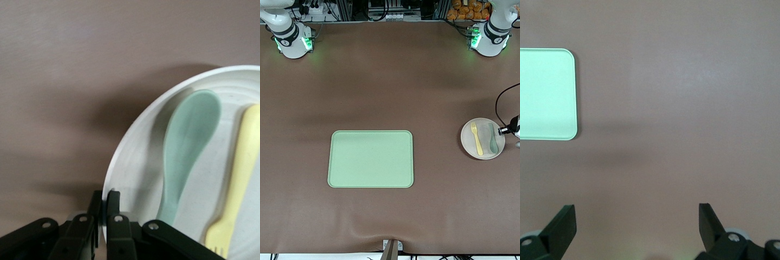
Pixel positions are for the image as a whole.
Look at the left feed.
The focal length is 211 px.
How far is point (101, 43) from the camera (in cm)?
14.9
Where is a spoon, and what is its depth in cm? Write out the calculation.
Position in the image: (188, 141)
Edge pixels: (162, 192), (208, 90)
Size in pixels = sqrt((208 - 162)^2 + (192 - 90)^2) = 112 px
Physical size ≈ 8.6 cm
Distance = focal length * physical size / size in pixels = 211 * 8.6 / 112 = 16.2 cm
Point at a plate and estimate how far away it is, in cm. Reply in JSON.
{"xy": [134, 173], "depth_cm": 16.7}
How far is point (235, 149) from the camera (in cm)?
17.8
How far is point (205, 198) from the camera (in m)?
0.189
